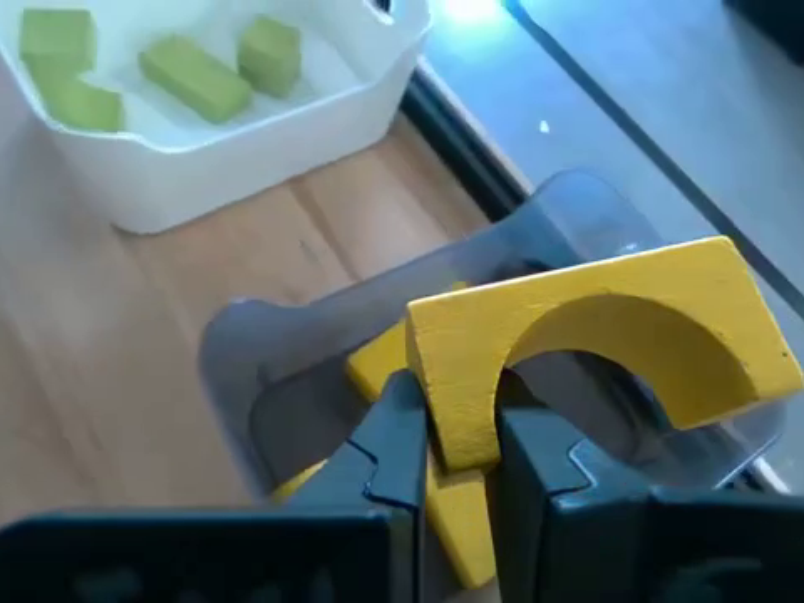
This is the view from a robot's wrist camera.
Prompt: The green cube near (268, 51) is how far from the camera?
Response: About 32.0 centimeters

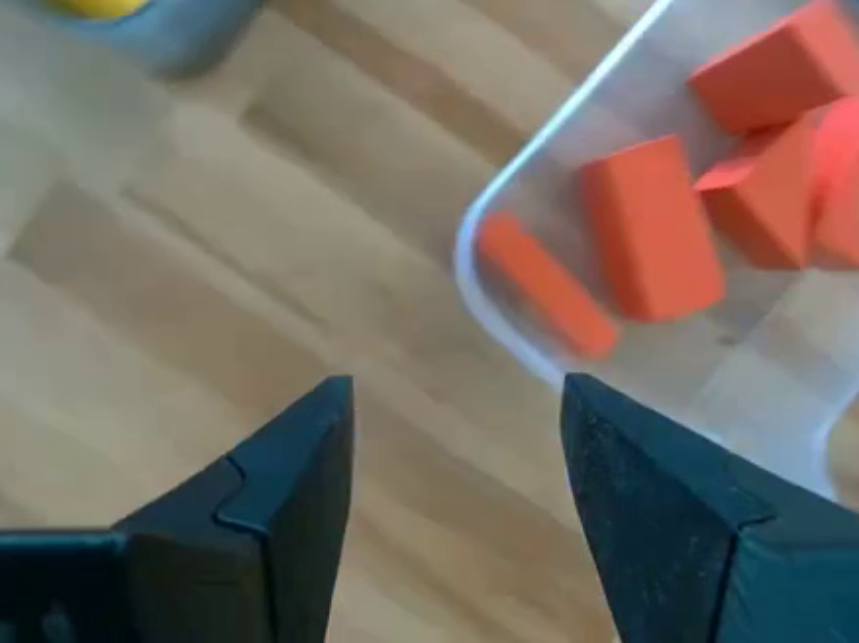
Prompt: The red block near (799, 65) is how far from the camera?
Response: About 19.7 centimeters

